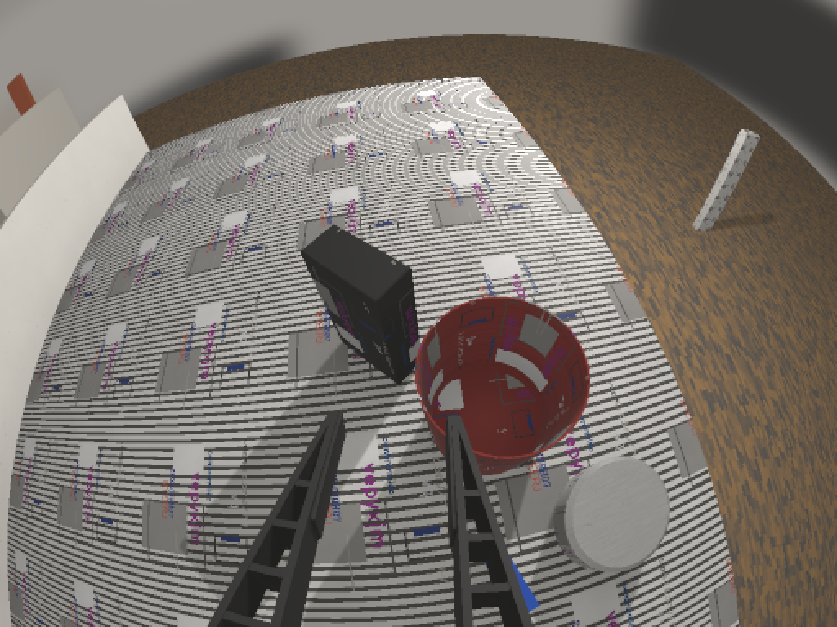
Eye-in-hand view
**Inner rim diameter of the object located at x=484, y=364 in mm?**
About 97 mm

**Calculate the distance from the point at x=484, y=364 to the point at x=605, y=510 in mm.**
About 149 mm

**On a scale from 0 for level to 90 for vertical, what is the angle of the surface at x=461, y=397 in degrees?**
About 0°

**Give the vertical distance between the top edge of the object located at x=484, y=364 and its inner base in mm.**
About 95 mm

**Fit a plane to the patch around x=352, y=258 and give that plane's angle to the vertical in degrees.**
About 90°

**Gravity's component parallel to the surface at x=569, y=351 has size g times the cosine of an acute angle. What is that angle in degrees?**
About 3°

